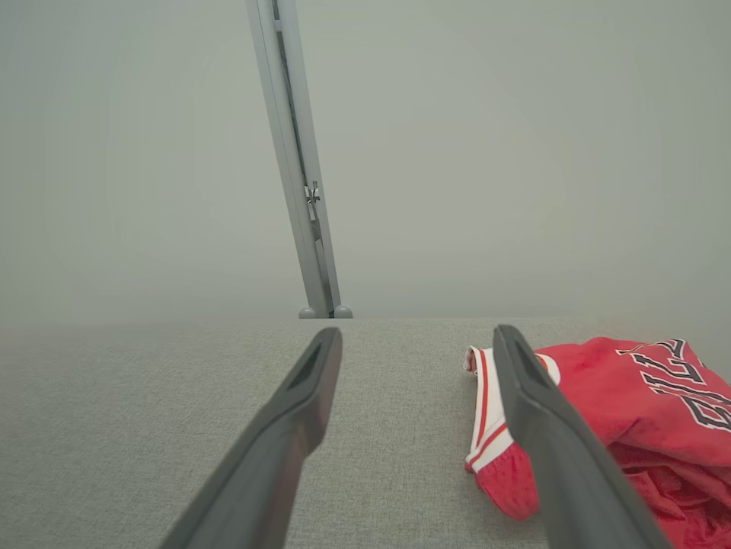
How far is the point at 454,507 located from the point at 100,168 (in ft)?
2.898

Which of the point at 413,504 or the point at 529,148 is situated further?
the point at 529,148

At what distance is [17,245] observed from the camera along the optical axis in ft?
3.027

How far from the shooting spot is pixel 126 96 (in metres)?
0.739

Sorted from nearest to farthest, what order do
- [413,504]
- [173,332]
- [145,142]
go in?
1. [413,504]
2. [173,332]
3. [145,142]

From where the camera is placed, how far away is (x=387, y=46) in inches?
24.58

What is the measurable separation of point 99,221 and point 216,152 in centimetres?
32.1

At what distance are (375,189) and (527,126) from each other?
0.282 metres

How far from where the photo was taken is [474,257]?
2.348 ft

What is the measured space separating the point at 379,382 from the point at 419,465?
0.347 feet

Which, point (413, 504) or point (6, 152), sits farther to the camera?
point (6, 152)

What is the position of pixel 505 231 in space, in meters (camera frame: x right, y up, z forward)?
(0.261, 0.081, 0.683)

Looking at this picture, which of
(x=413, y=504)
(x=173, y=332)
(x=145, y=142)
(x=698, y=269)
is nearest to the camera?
(x=413, y=504)

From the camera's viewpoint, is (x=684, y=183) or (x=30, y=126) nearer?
(x=684, y=183)

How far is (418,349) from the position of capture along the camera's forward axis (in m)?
0.414

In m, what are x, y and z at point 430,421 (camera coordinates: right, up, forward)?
(0.054, -0.124, 0.305)

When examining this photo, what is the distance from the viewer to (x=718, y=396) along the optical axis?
0.223 m

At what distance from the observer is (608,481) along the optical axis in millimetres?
54

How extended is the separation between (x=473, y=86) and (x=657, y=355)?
20.11 inches

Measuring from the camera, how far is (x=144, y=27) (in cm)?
68.6

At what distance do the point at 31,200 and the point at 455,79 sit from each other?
894 mm

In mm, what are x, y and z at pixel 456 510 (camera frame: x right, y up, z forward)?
(59, -156, 230)

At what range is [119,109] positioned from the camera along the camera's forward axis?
0.751 m
